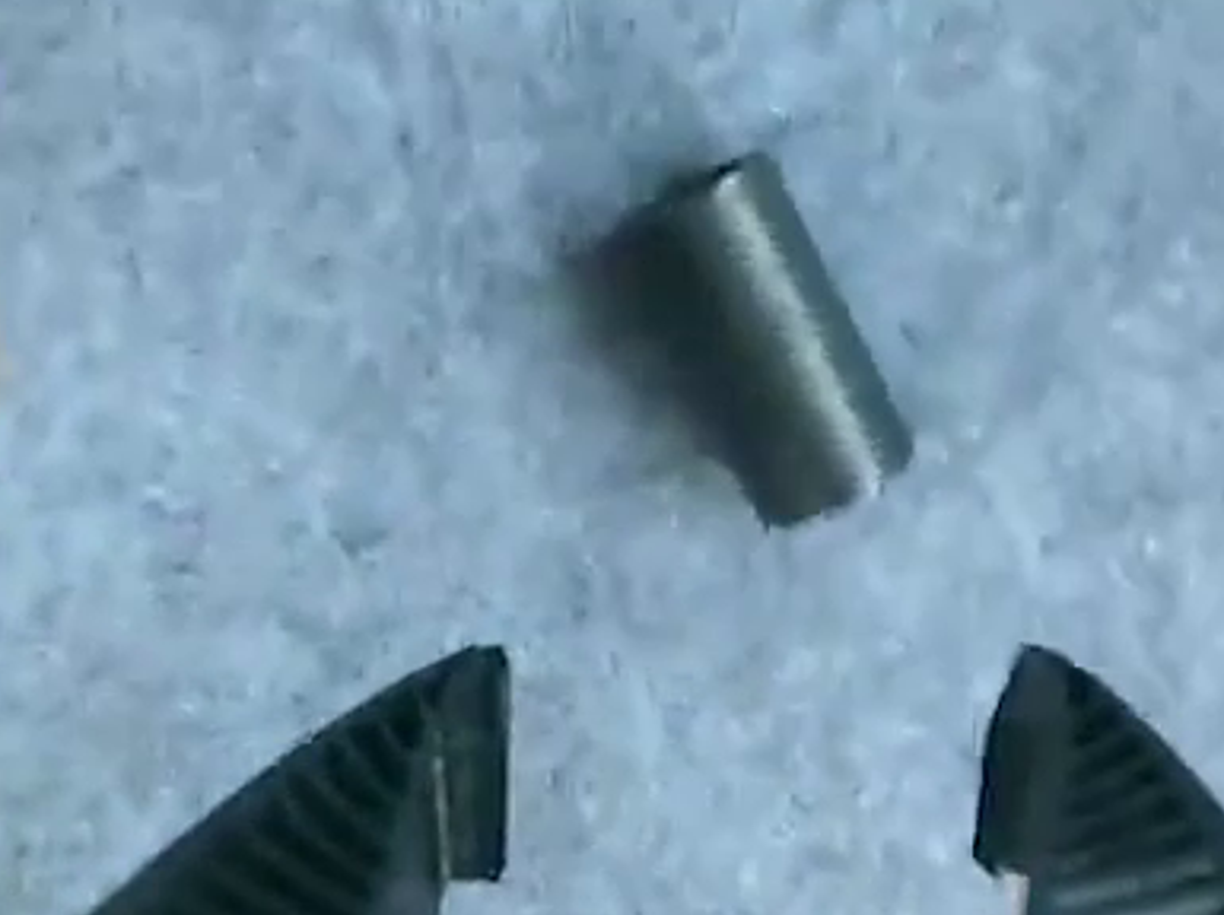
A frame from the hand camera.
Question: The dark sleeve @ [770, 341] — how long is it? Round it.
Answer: It's 0.04 meters long.

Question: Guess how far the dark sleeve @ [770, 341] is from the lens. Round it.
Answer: 0.15 meters, roughly.

